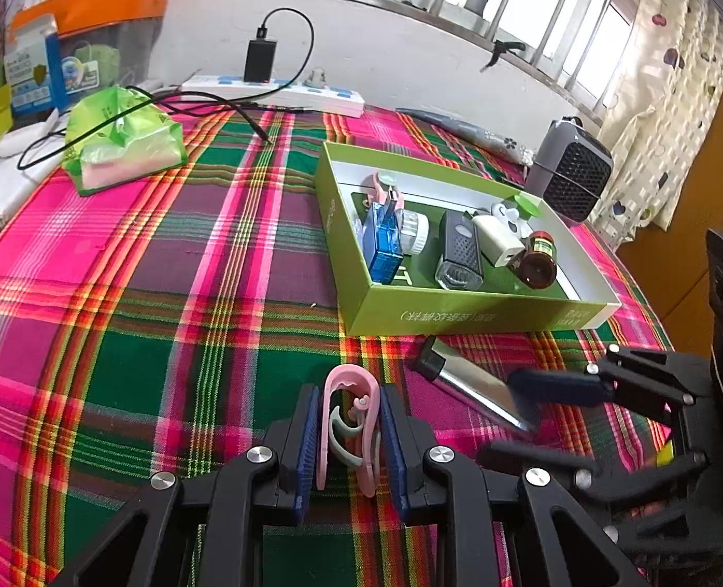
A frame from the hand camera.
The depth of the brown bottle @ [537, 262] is 21.6 centimeters.
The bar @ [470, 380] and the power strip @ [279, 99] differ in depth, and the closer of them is the bar.
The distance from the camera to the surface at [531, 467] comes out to 10.1 centimeters.
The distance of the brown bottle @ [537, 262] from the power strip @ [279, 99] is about 36.2 centimeters.
